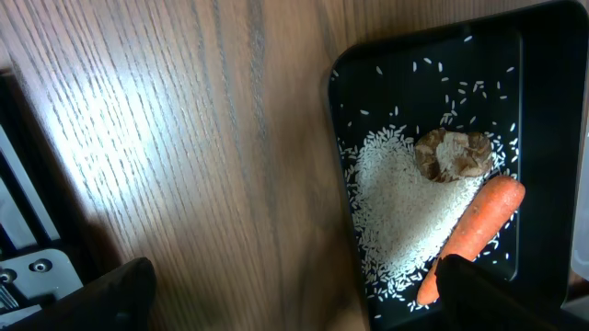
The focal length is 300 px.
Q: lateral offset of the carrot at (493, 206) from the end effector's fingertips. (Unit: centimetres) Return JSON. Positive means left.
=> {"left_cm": -16.1}
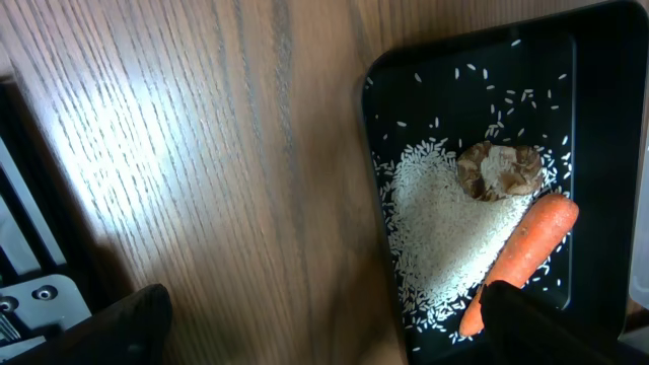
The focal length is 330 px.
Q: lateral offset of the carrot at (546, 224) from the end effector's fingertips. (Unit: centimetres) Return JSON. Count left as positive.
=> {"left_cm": -16.2}
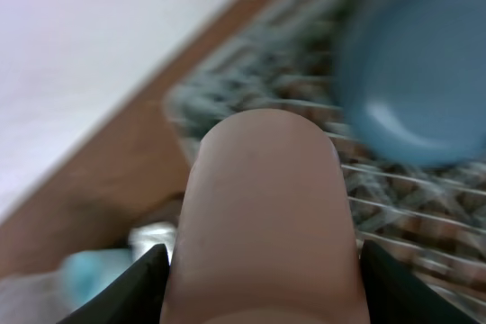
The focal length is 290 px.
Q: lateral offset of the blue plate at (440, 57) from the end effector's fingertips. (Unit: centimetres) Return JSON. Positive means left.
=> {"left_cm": -14.6}
